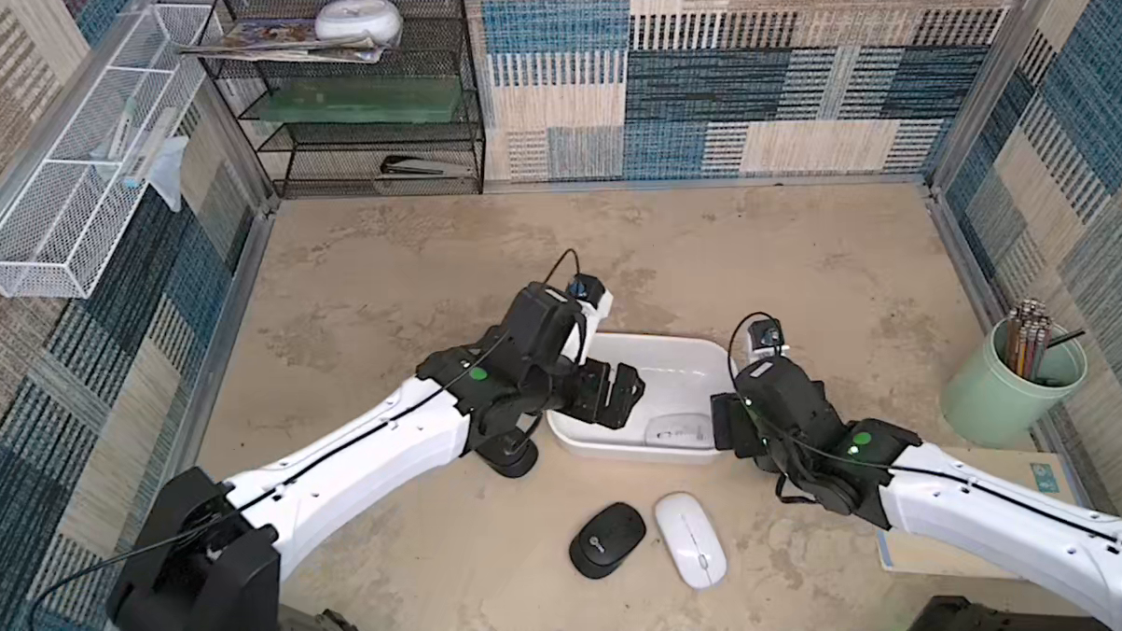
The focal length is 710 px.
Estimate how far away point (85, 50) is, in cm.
83.2
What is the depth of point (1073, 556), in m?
0.47
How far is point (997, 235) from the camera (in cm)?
111.7
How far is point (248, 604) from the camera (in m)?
0.41
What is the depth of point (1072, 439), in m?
0.96
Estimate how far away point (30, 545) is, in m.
0.74
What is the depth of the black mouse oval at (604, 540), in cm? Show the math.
Real size ~ 10.3 cm
Opposite edges: (577, 575), (632, 506)
Size in pixels = sqrt((632 - 577)**2 + (575 - 506)**2) = 88 px
Depth = focal length * real size / size in pixels = 710 * 10.3 / 88 = 83.1 cm
